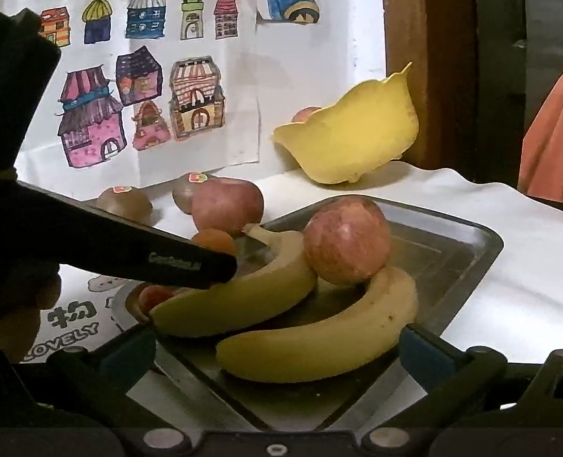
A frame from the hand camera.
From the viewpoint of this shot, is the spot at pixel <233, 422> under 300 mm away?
yes
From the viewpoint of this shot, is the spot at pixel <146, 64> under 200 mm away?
no
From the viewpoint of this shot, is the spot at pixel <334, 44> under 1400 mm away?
yes
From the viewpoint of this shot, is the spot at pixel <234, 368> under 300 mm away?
yes
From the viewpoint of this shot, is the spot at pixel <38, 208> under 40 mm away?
no
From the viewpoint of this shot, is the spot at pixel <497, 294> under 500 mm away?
yes
